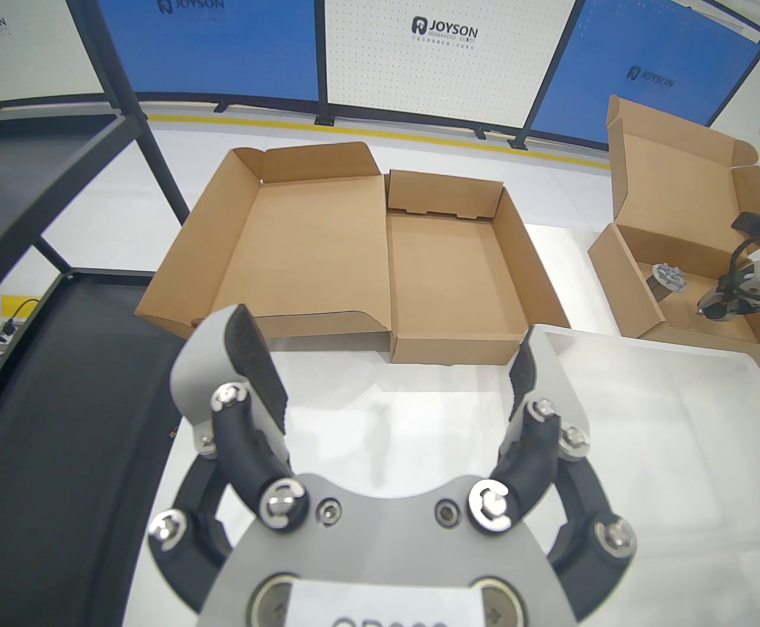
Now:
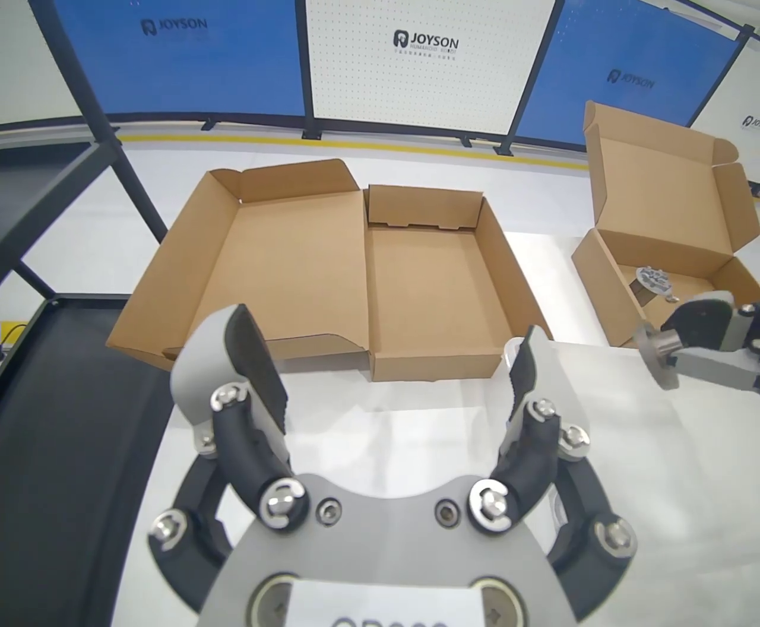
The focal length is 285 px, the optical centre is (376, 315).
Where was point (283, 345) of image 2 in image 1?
[307, 321]
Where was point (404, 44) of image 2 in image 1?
[422, 31]
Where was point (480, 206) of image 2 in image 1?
[500, 196]
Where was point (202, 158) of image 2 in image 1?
[215, 139]
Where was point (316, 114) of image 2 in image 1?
[330, 99]
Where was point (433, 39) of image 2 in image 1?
[452, 27]
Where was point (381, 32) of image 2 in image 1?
[399, 18]
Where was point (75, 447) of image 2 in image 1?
[91, 419]
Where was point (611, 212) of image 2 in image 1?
[631, 208]
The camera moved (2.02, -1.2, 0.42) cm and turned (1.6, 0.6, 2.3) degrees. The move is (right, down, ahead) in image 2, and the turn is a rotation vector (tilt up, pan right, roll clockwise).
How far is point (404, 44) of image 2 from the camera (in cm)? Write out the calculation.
Match in image 1: (422, 31)
Lens distortion: too large to triangulate
Depth ≈ 142.3 cm
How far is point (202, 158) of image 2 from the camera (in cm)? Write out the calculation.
Match in image 1: (215, 139)
Lens distortion: too large to triangulate
Depth ≈ 150.4 cm
